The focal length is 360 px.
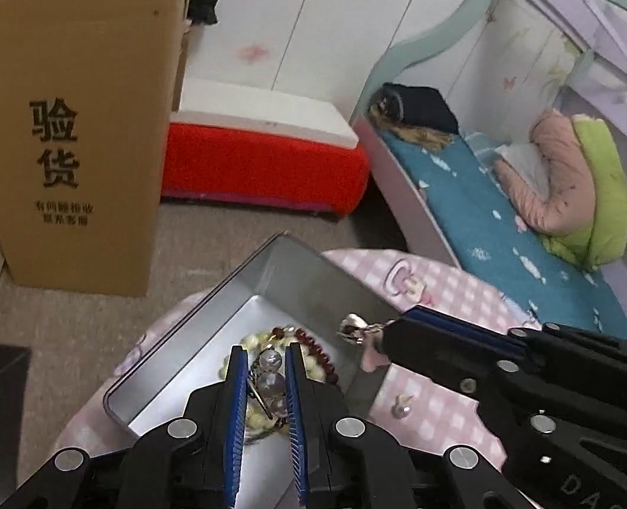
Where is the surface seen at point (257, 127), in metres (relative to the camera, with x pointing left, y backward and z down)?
(0.176, -1.139, -0.420)

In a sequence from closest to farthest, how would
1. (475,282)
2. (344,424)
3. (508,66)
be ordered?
1. (344,424)
2. (475,282)
3. (508,66)

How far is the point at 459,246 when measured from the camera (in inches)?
39.00

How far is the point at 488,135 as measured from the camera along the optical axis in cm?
176.6

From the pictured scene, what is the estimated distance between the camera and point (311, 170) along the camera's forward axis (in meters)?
1.272

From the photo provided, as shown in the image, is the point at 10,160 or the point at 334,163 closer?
the point at 10,160

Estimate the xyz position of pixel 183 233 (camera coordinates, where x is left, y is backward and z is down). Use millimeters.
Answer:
(445, -1199, -74)

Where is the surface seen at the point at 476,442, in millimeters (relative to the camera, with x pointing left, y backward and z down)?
(-135, -241, 145)

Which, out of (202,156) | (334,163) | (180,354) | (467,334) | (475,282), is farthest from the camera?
(334,163)

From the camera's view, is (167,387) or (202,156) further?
(202,156)

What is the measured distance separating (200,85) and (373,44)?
2.325 ft

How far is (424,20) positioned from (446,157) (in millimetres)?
593

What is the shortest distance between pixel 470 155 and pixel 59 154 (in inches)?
63.59

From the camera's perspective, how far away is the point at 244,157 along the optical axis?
1.161m

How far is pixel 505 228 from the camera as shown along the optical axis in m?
1.210

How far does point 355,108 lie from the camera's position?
1.516 meters

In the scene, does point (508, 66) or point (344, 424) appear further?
point (508, 66)

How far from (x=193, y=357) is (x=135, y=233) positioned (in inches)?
28.24

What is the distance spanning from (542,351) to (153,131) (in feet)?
2.363

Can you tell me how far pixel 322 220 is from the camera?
1.507 m

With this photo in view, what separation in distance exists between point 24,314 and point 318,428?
1.082m

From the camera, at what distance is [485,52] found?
4.557 ft

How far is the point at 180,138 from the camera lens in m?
1.033
